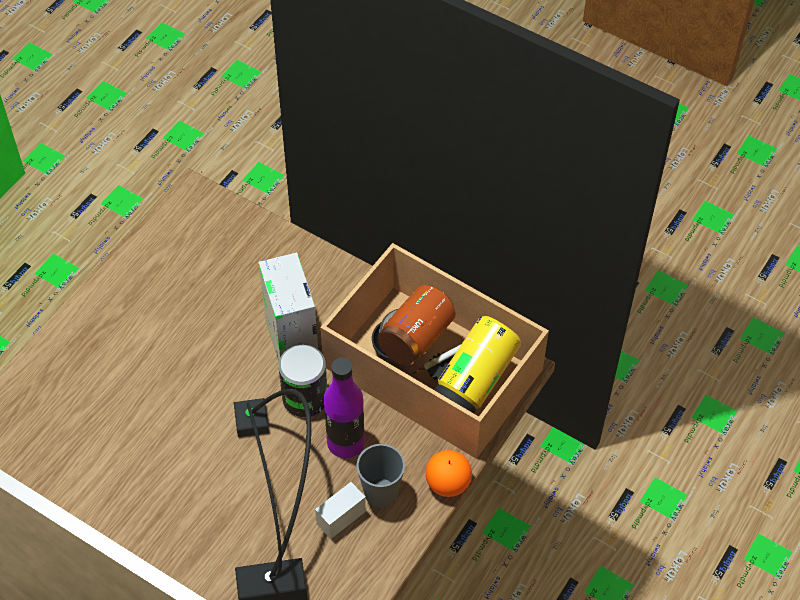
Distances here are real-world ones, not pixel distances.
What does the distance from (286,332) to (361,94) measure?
1.935ft

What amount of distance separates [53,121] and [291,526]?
73.68 inches

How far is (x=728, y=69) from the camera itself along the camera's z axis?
3807 millimetres

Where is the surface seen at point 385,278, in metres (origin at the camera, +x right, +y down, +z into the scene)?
(-0.024, -0.036, 2.550)

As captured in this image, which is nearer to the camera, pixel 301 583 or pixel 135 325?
pixel 301 583

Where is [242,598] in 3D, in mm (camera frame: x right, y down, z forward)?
(-231, 438, 2252)

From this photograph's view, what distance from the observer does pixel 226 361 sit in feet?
8.293

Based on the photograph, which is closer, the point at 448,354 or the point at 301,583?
the point at 301,583

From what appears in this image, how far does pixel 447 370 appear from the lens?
2379 millimetres

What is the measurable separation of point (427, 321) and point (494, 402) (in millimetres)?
167

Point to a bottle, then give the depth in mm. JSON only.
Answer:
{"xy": [344, 412], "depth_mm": 2311}

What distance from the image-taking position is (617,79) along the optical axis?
2.393 m

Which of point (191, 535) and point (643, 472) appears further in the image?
point (643, 472)

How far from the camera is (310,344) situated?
2466 millimetres

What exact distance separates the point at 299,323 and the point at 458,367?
260 mm

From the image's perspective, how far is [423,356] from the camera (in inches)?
99.65

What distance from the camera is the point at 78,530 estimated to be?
2.031 meters

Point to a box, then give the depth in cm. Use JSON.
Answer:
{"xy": [287, 303], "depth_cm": 238.3}

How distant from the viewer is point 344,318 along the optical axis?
2477 mm
